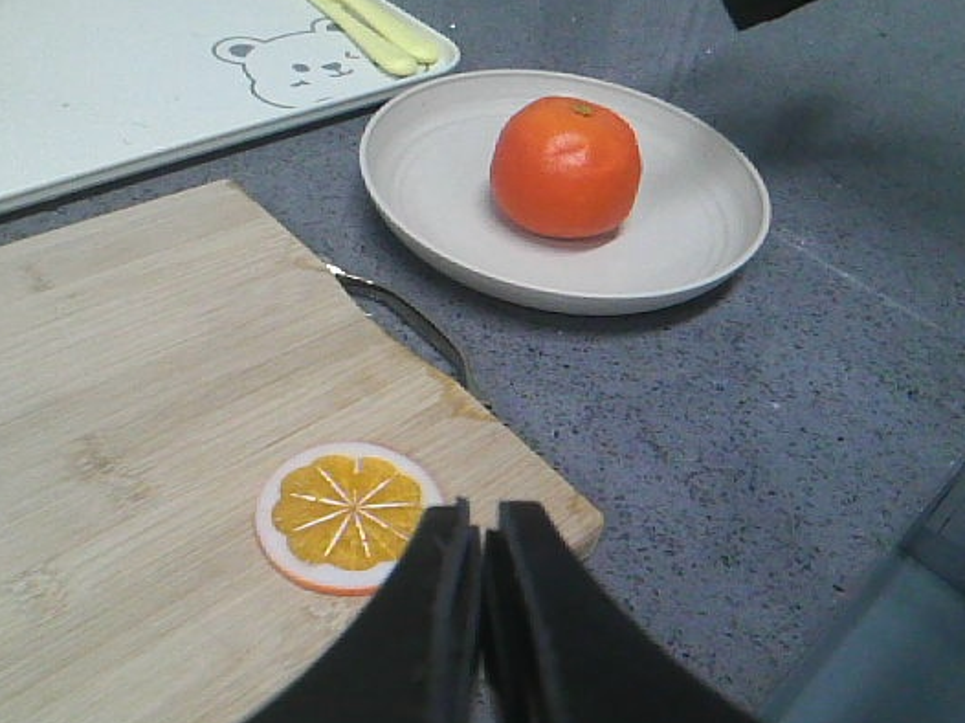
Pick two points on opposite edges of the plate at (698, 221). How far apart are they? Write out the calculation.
Physical size: about 19.4 cm
Edges: (361, 152), (765, 233)
Size in pixels = sqrt((765 - 361)^2 + (233 - 152)^2) = 412 px
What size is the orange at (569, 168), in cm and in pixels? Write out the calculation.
Physical size: about 6.9 cm
Edges: (494, 150), (638, 186)
Size in pixels = sqrt((638 - 494)^2 + (186 - 150)^2) = 148 px
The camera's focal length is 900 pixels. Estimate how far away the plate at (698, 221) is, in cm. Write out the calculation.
Depth = focal length * physical size / size in pixels = 900 * 19.4 / 412 = 42.4 cm
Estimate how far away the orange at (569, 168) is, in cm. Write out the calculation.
Depth = focal length * physical size / size in pixels = 900 * 6.9 / 148 = 42.0 cm
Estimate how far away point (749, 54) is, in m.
0.630
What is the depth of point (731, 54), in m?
0.626
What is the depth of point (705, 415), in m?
0.361
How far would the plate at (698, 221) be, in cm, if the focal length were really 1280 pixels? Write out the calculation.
Depth = focal length * physical size / size in pixels = 1280 * 19.4 / 412 = 60.3 cm
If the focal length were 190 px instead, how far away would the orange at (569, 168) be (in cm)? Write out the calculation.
Depth = focal length * physical size / size in pixels = 190 * 6.9 / 148 = 8.9 cm
